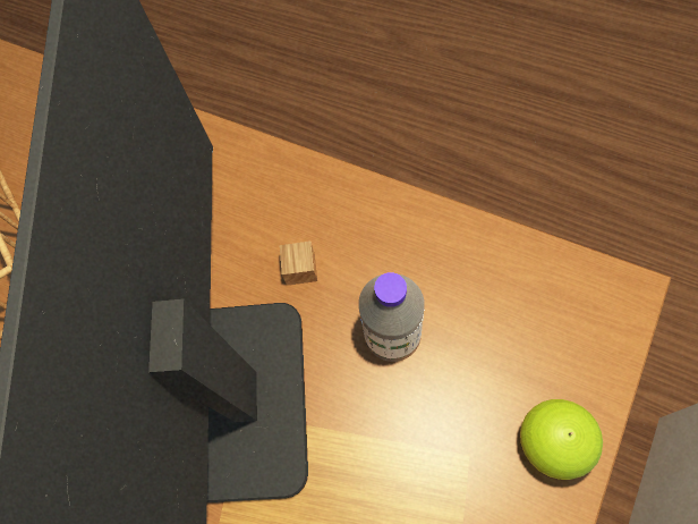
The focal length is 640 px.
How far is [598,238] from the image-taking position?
55.79 inches

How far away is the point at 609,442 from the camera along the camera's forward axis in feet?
2.276

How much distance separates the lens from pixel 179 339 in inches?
18.61

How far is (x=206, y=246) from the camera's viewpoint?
665 mm

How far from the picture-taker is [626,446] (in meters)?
1.259

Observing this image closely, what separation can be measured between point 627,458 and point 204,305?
96.9cm

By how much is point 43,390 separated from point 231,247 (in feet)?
1.627

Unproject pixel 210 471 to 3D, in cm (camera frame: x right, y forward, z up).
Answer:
(-15.3, 69.8, -23.0)

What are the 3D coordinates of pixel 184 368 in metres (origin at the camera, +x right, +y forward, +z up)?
(-0.123, 0.471, -0.079)

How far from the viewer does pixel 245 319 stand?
0.760 meters

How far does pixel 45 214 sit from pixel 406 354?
0.465 meters

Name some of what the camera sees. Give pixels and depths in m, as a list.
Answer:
- bottle (391, 315): 0.620 m
- monitor (104, 328): 0.400 m

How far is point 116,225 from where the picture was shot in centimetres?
43.2

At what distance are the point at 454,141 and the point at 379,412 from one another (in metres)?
0.958

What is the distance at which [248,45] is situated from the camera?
169.1 cm
